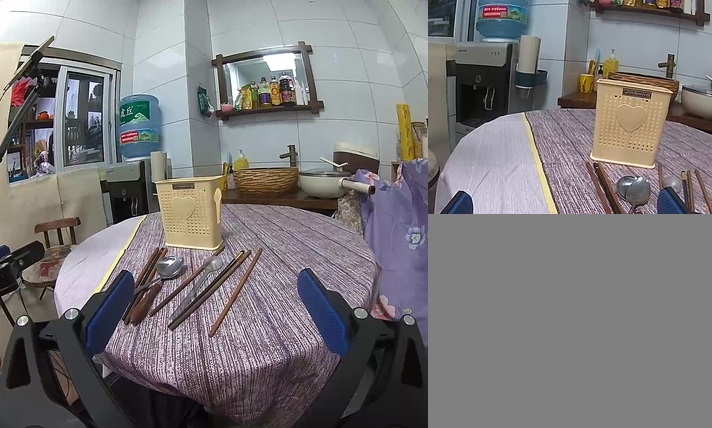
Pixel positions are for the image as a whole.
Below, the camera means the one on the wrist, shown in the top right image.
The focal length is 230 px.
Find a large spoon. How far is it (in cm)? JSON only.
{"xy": [633, 192], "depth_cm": 31.0}
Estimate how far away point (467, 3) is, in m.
1.04
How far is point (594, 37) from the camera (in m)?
1.42
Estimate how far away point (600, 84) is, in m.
0.40
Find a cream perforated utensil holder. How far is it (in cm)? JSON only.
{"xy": [629, 125], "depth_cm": 41.0}
